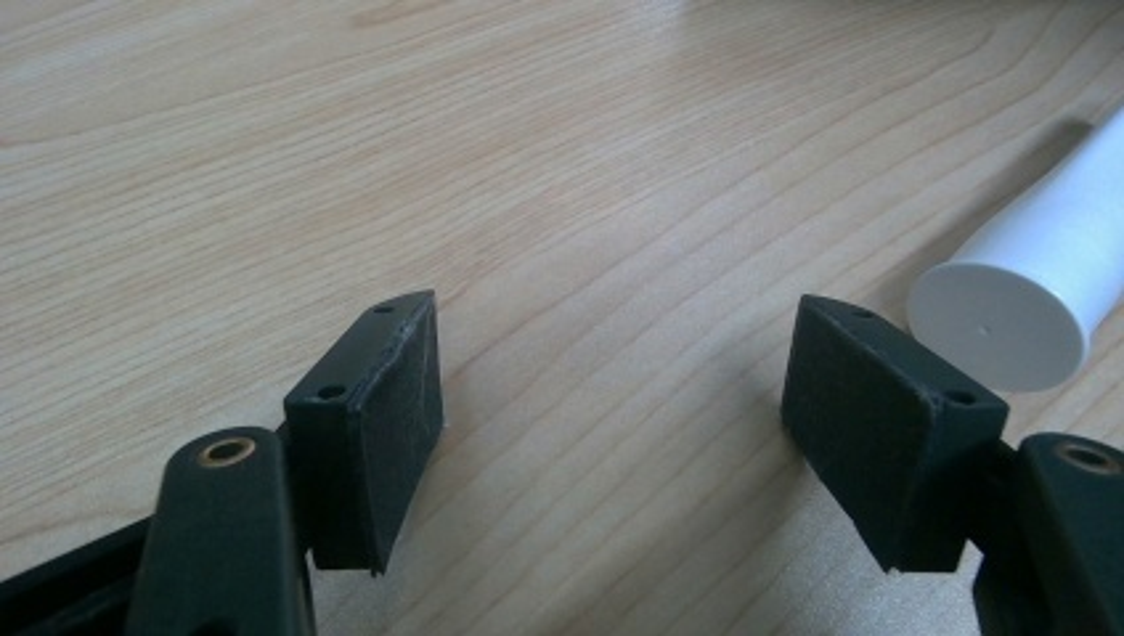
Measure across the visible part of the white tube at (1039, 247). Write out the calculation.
True span ≈ 2.5 cm
Opposite edges: (1006, 207), (1099, 319)
Apparent span = √((1099 - 1006)² + (319 - 207)²) = 146 px
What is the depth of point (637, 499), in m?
0.10
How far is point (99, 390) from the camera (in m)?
0.11
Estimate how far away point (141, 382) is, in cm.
10.8
